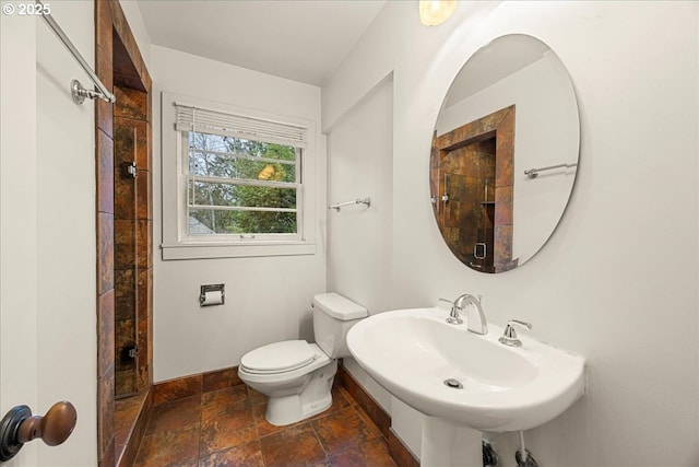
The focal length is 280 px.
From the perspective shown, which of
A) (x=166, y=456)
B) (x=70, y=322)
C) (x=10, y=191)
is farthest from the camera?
(x=166, y=456)

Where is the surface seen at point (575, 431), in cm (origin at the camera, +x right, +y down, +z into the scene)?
(61, 53, 75)

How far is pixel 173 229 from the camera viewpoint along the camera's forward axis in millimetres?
1908

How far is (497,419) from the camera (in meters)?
0.57

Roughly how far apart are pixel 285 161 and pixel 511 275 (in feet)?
6.27

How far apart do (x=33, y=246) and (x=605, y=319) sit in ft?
3.82

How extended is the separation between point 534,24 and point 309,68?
1620 millimetres

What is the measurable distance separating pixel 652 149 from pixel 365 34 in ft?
5.17

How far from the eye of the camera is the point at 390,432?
57.6 inches

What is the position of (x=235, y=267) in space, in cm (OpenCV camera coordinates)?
(-85, 25, 208)

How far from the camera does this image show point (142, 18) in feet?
5.23

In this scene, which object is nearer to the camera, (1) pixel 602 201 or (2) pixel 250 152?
(1) pixel 602 201

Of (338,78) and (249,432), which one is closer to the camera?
(249,432)

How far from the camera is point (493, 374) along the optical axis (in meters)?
0.85

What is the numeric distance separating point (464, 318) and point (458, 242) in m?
0.29

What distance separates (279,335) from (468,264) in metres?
1.69

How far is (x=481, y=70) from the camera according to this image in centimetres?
100

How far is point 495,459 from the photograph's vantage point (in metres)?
0.94

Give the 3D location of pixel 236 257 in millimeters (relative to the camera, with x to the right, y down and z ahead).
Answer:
(-840, 179, 2080)

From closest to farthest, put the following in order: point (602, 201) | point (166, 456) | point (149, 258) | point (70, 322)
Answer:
point (602, 201) → point (70, 322) → point (166, 456) → point (149, 258)

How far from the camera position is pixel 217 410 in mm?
1812

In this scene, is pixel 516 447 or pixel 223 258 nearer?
pixel 516 447

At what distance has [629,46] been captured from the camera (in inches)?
25.8
